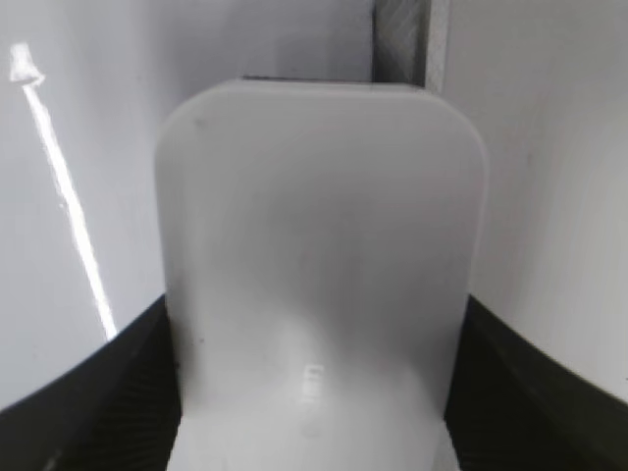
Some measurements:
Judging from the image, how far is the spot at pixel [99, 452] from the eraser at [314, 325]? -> Approximately 0.044 meters.
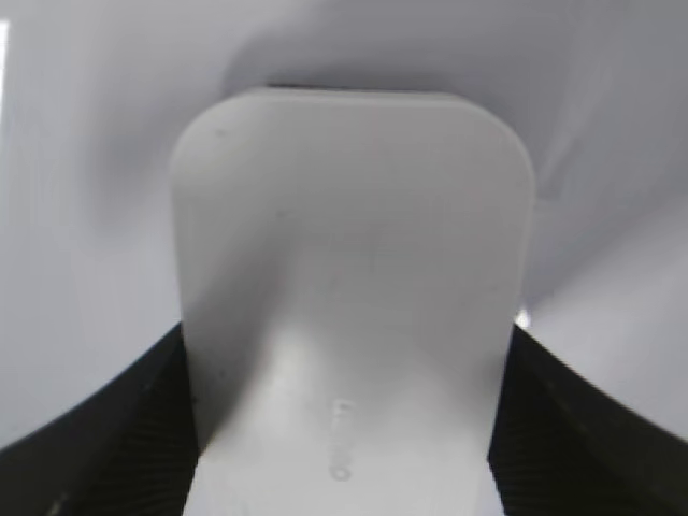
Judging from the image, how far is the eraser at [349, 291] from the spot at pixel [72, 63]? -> Approximately 0.082 meters.
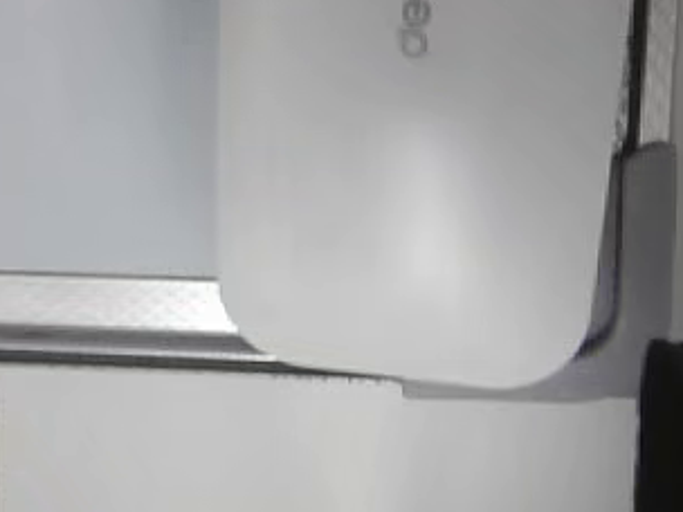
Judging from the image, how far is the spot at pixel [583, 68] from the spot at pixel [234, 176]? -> Approximately 0.059 meters.
